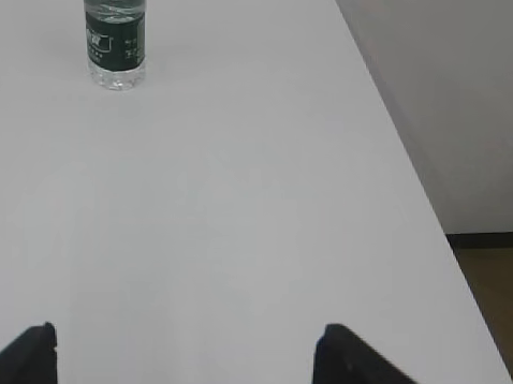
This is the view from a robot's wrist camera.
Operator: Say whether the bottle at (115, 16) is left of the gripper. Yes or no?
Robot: Yes
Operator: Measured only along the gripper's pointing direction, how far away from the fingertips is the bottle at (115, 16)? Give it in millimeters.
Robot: 433 millimeters from the fingertips.
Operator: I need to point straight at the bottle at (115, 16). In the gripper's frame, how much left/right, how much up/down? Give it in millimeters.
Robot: You'd move 54 millimeters to the left and 53 millimeters up.
